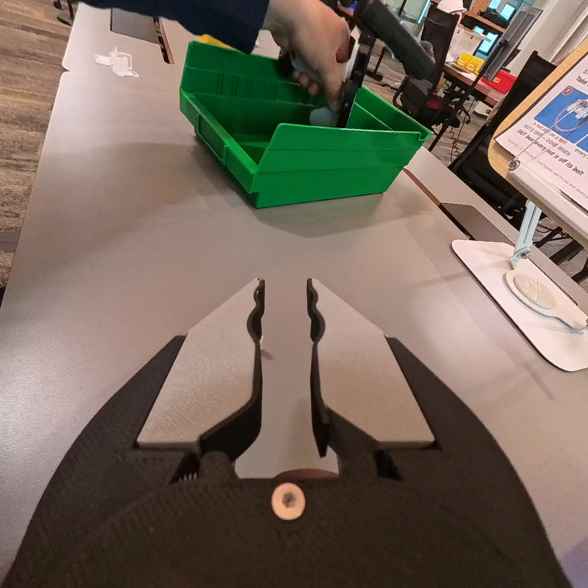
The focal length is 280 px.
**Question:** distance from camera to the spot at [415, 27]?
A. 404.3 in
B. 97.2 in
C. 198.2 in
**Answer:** C.

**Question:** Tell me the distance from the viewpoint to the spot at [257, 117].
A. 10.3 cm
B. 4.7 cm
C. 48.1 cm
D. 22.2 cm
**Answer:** C.

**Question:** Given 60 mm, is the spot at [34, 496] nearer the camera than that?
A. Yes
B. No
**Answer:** B.

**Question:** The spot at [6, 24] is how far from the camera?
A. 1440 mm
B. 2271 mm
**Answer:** B.

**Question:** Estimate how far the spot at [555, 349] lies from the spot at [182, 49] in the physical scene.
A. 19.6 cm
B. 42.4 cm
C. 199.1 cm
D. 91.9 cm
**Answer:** D.

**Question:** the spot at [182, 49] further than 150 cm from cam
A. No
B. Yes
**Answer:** A.

